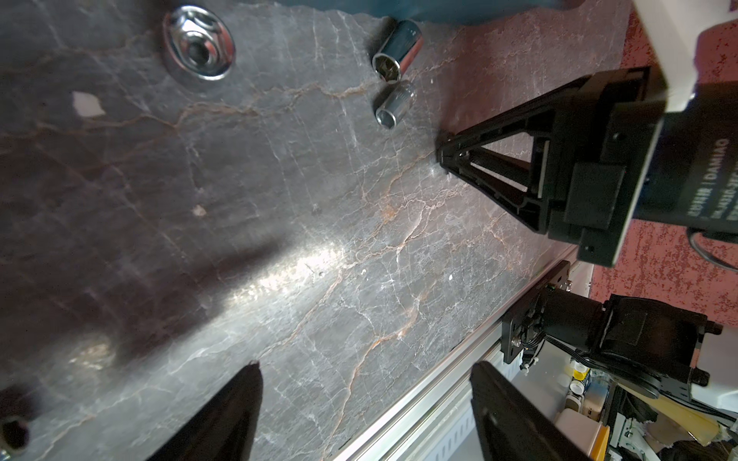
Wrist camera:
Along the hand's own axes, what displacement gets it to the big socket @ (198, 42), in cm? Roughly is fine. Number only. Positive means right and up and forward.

[-5, 10, 4]

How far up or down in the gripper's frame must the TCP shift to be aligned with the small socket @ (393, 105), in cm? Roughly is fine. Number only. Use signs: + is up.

8

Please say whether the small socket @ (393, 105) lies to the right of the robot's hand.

Yep.

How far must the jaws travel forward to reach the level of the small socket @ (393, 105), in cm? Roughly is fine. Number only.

9

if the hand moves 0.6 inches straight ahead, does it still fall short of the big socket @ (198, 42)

Yep.

